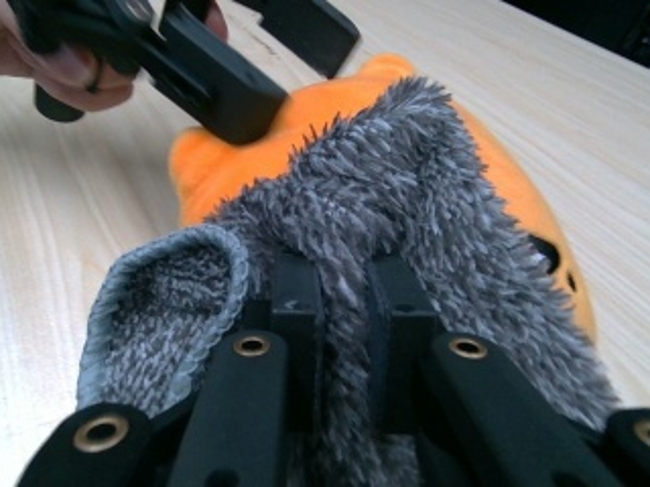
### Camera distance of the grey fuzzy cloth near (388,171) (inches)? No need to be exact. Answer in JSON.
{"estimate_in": 4}

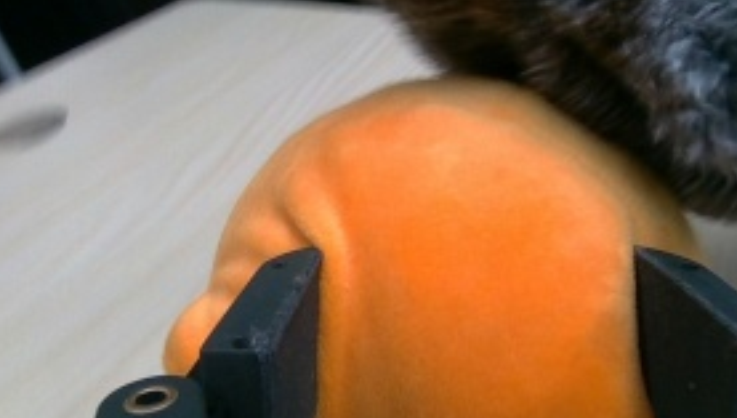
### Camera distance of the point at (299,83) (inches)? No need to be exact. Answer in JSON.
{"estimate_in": 17}

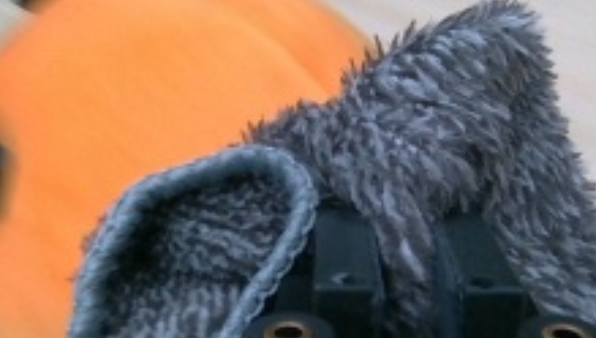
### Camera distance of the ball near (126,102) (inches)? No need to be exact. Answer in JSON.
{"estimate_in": 5}

